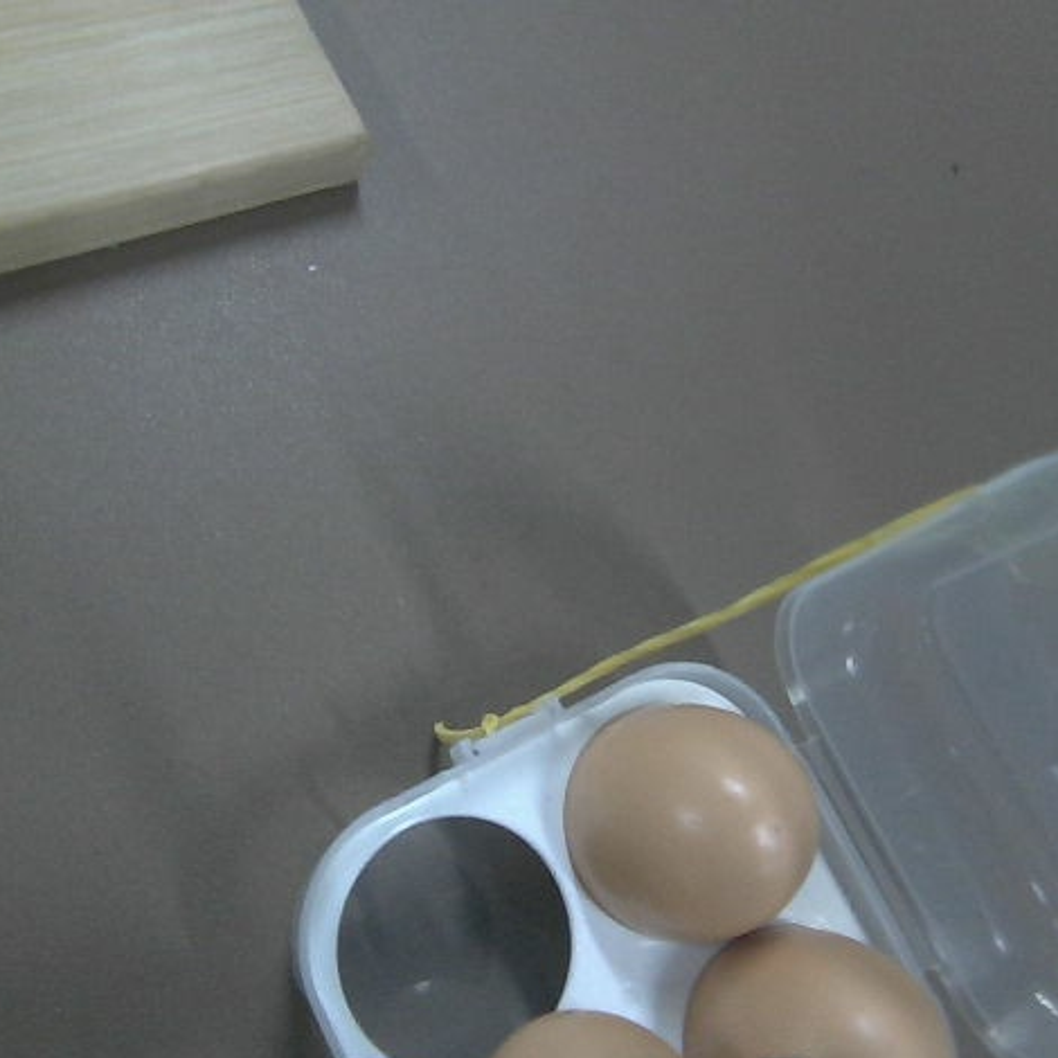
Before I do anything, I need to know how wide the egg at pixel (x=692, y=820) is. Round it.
~4 cm.
